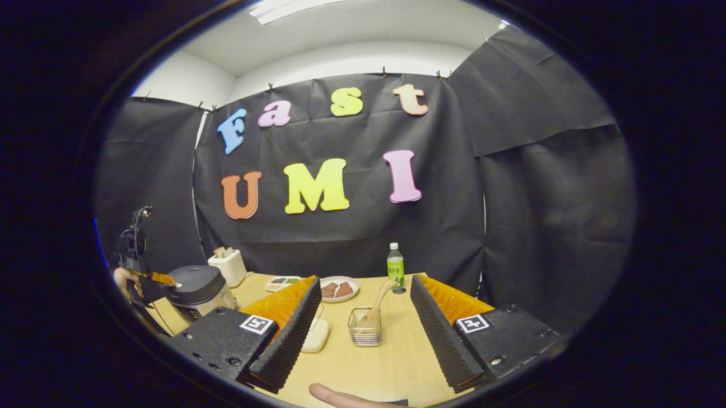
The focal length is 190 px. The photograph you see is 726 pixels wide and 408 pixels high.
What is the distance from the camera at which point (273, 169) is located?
36.81 inches

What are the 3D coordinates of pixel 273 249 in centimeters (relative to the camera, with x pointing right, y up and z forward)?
(-52.6, -27.1, 92.9)

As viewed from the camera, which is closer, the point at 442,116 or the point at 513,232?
the point at 513,232

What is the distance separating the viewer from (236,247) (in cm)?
90.6

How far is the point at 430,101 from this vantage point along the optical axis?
0.925 m

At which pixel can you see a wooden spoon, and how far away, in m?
(377, 308), 0.410 m

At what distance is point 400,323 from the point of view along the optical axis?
441 mm

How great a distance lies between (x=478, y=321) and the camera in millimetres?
60

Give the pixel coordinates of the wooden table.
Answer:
[368, 368]

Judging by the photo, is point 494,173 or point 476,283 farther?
point 476,283

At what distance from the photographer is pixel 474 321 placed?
0.201ft

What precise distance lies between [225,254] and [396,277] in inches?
32.46

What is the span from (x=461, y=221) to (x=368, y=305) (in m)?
0.693

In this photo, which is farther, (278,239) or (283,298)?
(278,239)

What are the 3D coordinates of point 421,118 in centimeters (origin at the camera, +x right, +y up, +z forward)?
(34.7, 61.4, 93.4)

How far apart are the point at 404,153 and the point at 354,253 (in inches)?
26.26

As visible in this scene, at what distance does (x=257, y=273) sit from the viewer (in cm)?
84.4

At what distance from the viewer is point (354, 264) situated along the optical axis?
942 mm

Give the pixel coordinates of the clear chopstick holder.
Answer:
(364, 327)

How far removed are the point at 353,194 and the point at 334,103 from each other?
2.258ft
